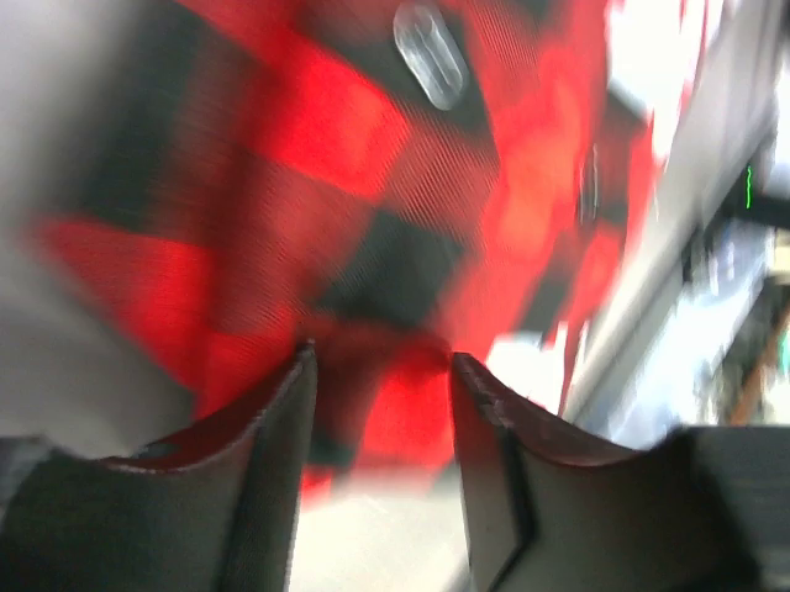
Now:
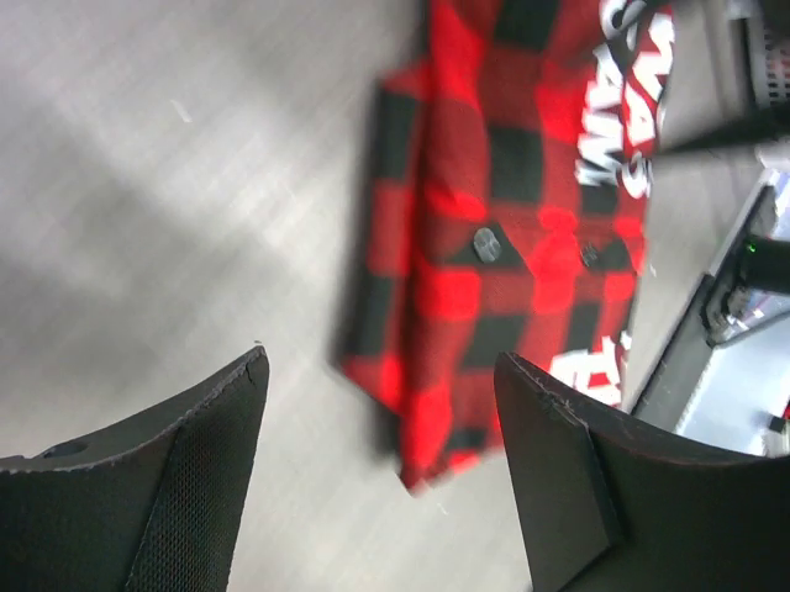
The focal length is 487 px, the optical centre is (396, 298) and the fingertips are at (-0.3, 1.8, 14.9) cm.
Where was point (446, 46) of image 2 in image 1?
out of view
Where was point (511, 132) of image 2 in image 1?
out of view
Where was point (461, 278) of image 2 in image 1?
[369, 103]
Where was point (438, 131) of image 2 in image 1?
out of view
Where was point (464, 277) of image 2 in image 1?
[376, 105]
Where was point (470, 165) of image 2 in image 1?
out of view
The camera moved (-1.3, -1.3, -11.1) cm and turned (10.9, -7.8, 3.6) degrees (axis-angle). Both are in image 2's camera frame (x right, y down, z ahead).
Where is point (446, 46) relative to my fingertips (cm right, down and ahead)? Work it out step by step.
In image 1: out of view, so can't triangulate
Depth ≈ 21.1 cm
Right of the camera ≈ 2.2 cm
Down from the camera ≈ -11.1 cm
Offset = (right, down, depth) - fingertips = (2.2, -11.1, 21.1) - (-0.3, 1.8, 14.9) = (2.5, -12.9, 6.2) cm
Is that point where the fingertips would close? no
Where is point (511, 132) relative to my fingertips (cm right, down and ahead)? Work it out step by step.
In image 1: out of view, so can't triangulate
Depth ≈ 23.1 cm
Right of the camera = (x - centre x) × depth / focal length = (511 - 396) × 23.1 / 487 = 5.5 cm
Down from the camera = (y - centre y) × depth / focal length = (132 - 298) × 23.1 / 487 = -7.9 cm
Offset = (right, down, depth) - fingertips = (5.5, -7.9, 23.1) - (-0.3, 1.8, 14.9) = (5.8, -9.7, 8.2) cm
Is that point where the fingertips would close? no
